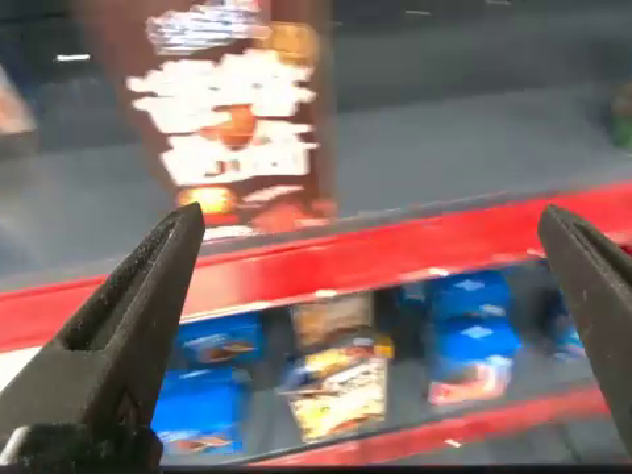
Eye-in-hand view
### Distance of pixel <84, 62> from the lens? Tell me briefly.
Looks like 0.446 meters.

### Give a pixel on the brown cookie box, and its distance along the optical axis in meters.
<232, 119>, 0.215 meters

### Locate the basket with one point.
I don't see the basket anywhere in the frame.

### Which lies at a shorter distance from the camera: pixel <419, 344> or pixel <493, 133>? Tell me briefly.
Pixel <493, 133> is in front.

